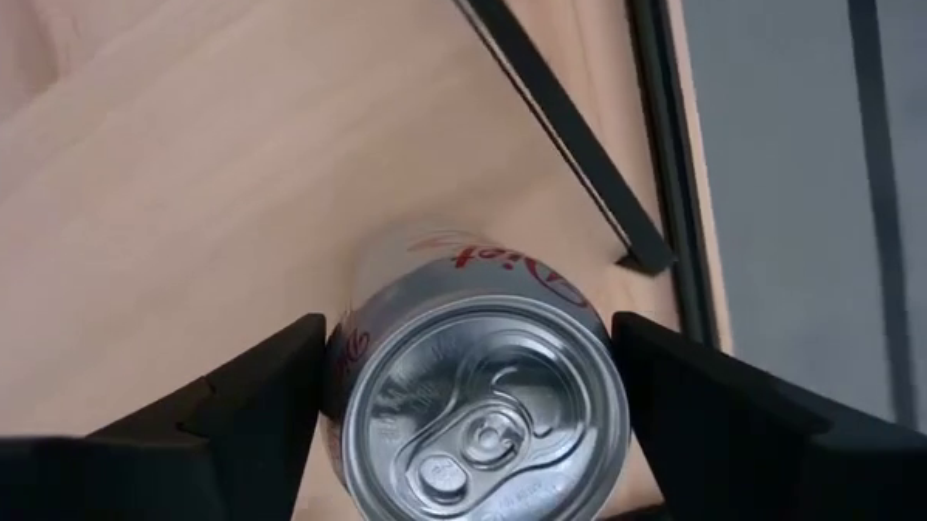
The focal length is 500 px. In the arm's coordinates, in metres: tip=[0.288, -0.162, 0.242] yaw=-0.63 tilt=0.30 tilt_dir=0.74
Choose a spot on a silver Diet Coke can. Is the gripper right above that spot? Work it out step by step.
Silver Diet Coke can: pixel (477, 382)
Going straight down, the gripper lands at: (475, 331)
Offset right in the picture ≈ -0.003 m
Offset up in the picture ≈ -0.006 m
Picture right, in the arm's axes = (cos(yaw), sin(yaw)) = (cos(-0.63), sin(-0.63)) = (0.808, -0.589)
Picture up, in the arm's axes = (-sin(yaw), cos(yaw)) = (0.589, 0.808)
Move = offset right · picture right + offset up · picture up = -0.003 · (0.808, -0.589) + (-0.006) · (0.589, 0.808) = (-0.006, -0.003) m
New position = tip + move = (0.288, -0.162) + (-0.006, -0.003) = (0.282, -0.165) m
Distance to move = √((-0.006)² + (-0.003)²) = 0.007 m
Lined up (within 0.02 m)? 0.007 < 0.02, so yes
